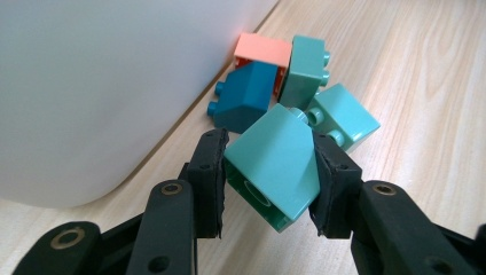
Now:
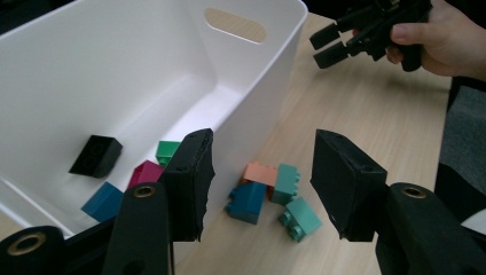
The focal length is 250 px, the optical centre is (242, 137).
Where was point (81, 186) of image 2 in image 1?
out of view
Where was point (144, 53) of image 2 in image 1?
out of view
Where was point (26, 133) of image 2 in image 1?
out of view
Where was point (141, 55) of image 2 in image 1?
out of view
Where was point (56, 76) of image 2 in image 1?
out of view
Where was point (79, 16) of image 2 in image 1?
out of view
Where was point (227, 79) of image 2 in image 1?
out of view
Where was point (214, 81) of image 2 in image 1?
out of view
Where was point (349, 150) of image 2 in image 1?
on the gripper
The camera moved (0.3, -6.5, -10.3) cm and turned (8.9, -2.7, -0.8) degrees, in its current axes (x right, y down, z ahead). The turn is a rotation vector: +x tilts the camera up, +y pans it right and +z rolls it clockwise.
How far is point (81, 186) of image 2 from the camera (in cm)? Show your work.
In image 1: out of view, so can't triangulate
Estimated depth ≈ 26.8 cm
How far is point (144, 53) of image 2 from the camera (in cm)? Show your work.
In image 1: out of view, so can't triangulate
Estimated depth ≈ 30.3 cm
